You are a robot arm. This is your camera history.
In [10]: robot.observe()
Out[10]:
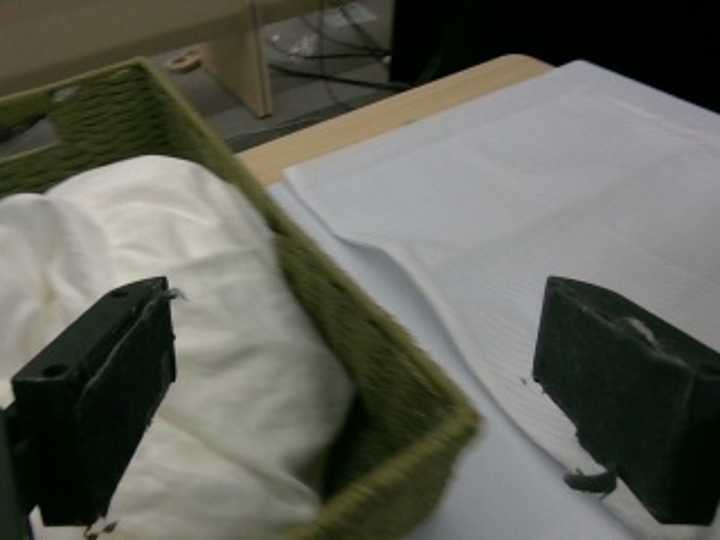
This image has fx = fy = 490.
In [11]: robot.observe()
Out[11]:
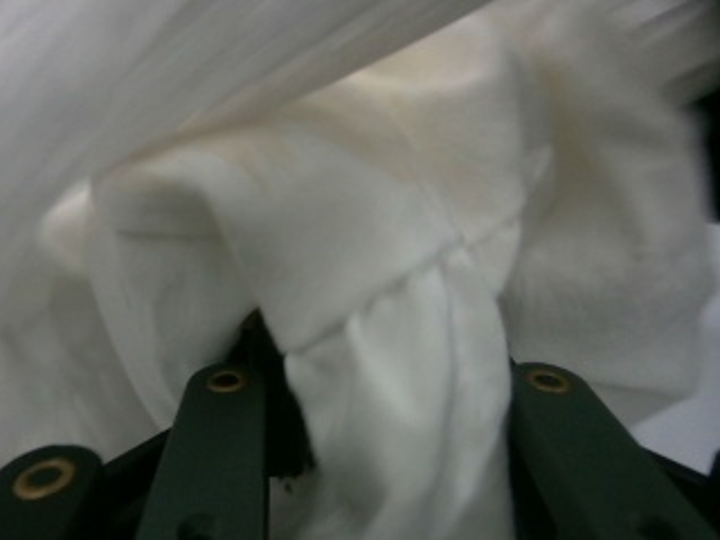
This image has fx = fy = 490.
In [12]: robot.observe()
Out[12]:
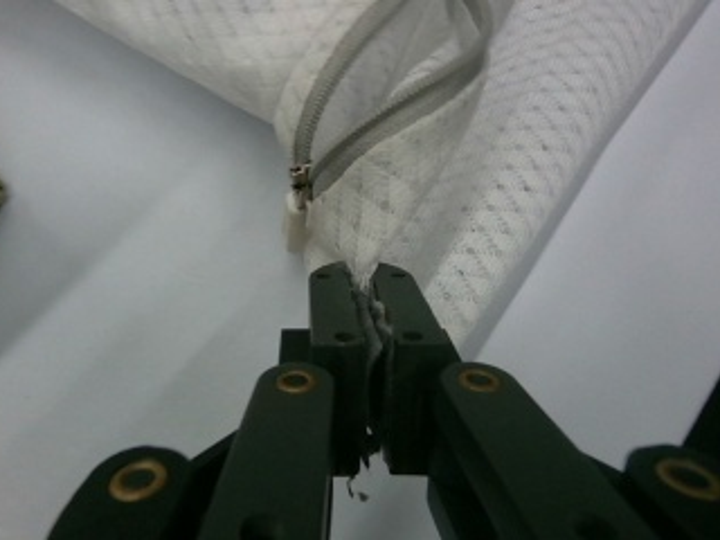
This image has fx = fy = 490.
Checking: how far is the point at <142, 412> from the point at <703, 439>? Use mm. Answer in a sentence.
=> The distance from the point at <142, 412> to the point at <703, 439> is 145 mm.
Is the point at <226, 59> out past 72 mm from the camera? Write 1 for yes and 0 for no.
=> 1
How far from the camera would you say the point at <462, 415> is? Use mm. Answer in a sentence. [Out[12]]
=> Looking through the camera, the point at <462, 415> is about 64 mm away.
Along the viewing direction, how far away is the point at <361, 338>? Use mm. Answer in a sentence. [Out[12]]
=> The range from the camera to the point at <361, 338> is 80 mm.
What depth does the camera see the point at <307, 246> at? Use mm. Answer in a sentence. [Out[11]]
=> The point at <307, 246> sits 74 mm from the camera.
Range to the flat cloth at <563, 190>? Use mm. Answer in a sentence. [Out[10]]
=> The flat cloth at <563, 190> is at a depth of 471 mm.
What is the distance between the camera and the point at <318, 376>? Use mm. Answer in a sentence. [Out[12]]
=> The point at <318, 376> sits 72 mm from the camera.
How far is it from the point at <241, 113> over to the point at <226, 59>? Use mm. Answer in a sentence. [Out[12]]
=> The actual distance between the point at <241, 113> and the point at <226, 59> is close to 25 mm.
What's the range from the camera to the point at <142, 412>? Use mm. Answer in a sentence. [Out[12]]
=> The range from the camera to the point at <142, 412> is 127 mm.
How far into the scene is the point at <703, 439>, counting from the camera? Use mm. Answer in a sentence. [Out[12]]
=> The range from the camera to the point at <703, 439> is 131 mm.
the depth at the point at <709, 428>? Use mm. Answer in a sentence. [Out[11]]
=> From the lens, the point at <709, 428> is about 212 mm away.
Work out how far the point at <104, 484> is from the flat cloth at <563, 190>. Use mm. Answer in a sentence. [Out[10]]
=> Taking depth into account, the point at <104, 484> and the flat cloth at <563, 190> are 473 mm apart.
